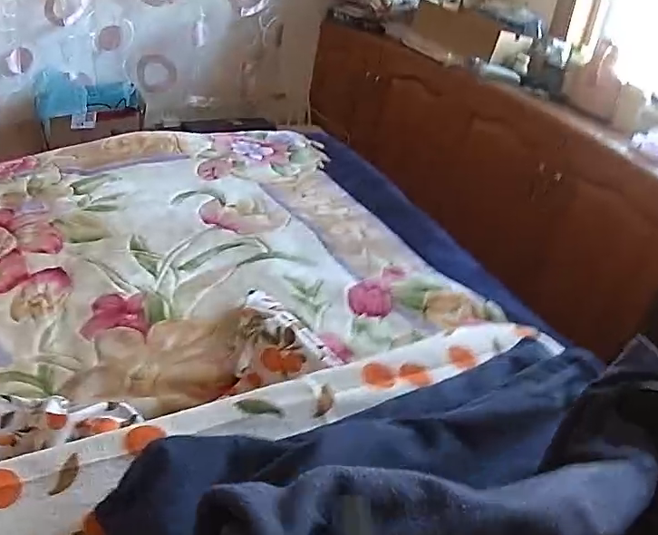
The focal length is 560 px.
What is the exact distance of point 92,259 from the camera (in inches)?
31.07

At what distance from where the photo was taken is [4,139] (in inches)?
60.59

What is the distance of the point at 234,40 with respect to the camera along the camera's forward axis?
178.8cm

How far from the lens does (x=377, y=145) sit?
6.004ft

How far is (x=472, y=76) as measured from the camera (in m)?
1.473

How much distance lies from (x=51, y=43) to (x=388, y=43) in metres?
1.043

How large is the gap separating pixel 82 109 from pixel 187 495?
5.191 ft

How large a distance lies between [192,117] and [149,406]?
1.476 m

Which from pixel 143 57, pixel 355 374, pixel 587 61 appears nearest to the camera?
pixel 355 374

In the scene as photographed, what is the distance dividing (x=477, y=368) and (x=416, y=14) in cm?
160.1

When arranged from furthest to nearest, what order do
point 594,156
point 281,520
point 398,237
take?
point 594,156, point 398,237, point 281,520

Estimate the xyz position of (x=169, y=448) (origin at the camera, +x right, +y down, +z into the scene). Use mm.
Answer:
(-61, 68, 199)

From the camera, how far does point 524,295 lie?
142.9 cm

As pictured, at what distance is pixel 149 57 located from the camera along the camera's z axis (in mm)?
1672

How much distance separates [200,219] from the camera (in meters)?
0.940

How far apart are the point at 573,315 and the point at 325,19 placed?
1336mm

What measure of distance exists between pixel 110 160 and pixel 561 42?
1.360 meters

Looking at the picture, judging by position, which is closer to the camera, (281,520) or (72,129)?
(281,520)

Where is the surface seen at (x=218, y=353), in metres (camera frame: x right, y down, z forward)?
(-0.134, 0.103, 0.671)

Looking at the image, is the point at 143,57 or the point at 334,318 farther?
the point at 143,57

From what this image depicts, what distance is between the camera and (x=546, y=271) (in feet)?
4.485

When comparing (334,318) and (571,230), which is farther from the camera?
(571,230)

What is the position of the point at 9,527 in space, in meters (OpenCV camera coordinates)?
(-0.129, 0.099, 0.181)
